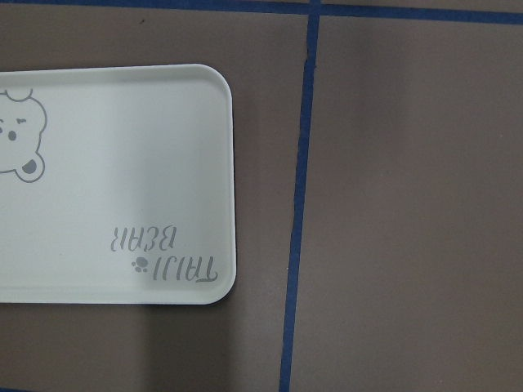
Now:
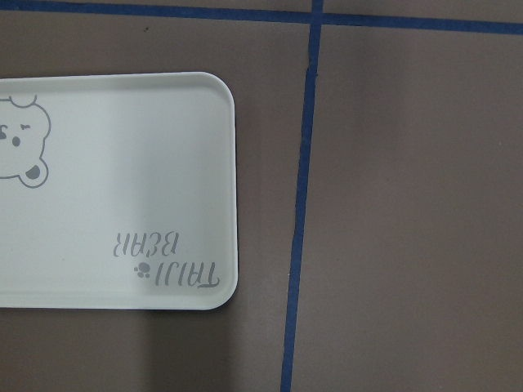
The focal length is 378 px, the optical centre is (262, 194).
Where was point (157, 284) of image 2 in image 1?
[155, 279]
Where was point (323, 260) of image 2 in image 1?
[322, 254]
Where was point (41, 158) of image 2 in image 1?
[37, 152]
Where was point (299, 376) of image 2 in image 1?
[298, 371]
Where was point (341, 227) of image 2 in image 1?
[340, 221]
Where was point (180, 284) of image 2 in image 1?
[178, 279]
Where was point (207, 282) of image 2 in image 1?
[205, 276]
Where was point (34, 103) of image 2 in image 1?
[30, 97]
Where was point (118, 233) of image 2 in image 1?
[116, 228]
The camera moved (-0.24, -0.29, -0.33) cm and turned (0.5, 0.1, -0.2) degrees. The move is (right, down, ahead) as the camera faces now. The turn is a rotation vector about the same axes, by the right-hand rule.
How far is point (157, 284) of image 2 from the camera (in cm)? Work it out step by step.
In image 1: (155, 279)
Lens distortion: small
Corrected for the turn = (155, 279) rotated by (-0.5, -0.1, 0.2) degrees = (154, 282)
Shift in x = 154 - 157 = -3 px, too small to triangulate
Estimated depth ~ 36.9 cm
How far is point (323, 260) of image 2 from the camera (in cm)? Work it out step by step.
In image 1: (322, 254)
Lens distortion: small
Corrected for the turn = (322, 254) rotated by (-0.5, -0.1, 0.2) degrees = (321, 258)
Shift in x = 321 - 323 = -2 px, too small to triangulate
Estimated depth ~ 36.1 cm
